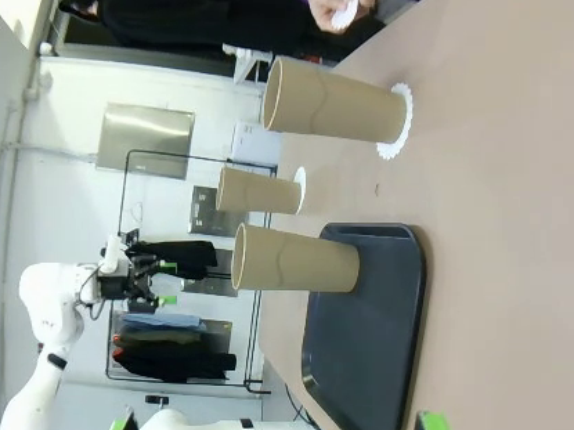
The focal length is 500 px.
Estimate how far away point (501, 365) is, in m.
0.36
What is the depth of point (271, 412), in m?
4.17
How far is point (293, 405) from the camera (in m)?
3.57
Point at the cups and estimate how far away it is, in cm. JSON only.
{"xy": [334, 100], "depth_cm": 52.8}
